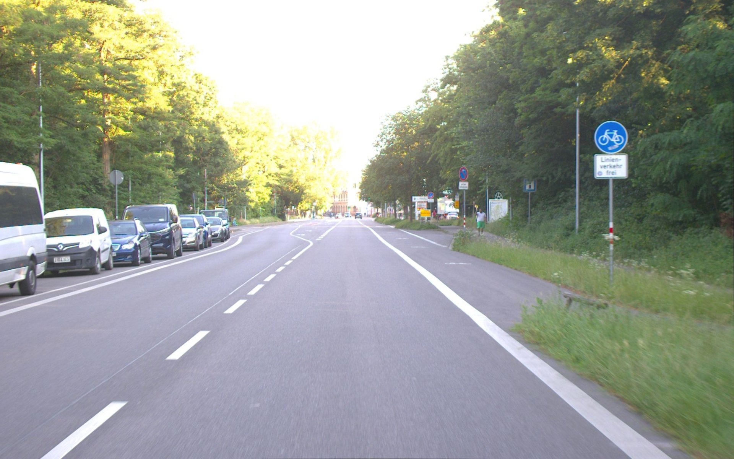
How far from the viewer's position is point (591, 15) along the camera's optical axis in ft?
136

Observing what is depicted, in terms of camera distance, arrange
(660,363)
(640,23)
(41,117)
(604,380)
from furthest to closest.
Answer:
1. (41,117)
2. (640,23)
3. (604,380)
4. (660,363)

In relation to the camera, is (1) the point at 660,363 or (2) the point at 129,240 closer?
(1) the point at 660,363

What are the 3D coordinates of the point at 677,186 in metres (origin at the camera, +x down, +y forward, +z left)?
(-1.21, 41.99, -10.05)

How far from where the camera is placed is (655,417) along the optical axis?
9387 mm

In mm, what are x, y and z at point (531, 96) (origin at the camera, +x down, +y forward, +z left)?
(-6313, 65160, -8317)

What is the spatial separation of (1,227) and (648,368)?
15.2 metres

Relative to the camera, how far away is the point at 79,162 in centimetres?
6656

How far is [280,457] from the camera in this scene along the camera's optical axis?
25.4 feet

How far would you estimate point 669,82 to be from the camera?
39.9m

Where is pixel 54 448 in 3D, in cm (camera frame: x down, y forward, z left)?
(133, 784, 186)

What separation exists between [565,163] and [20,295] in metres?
41.6

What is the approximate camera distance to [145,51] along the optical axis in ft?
255

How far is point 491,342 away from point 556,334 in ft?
2.43

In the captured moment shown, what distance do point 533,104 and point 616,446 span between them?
2088 inches

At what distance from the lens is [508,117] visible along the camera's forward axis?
67008 mm

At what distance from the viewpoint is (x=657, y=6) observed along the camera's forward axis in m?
43.4

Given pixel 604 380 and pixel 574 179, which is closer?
pixel 604 380

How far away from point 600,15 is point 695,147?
517 centimetres

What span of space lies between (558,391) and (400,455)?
3.21 m

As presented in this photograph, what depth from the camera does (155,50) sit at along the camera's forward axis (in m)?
77.9

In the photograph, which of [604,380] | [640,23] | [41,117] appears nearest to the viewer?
[604,380]

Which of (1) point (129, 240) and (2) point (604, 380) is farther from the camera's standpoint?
(1) point (129, 240)
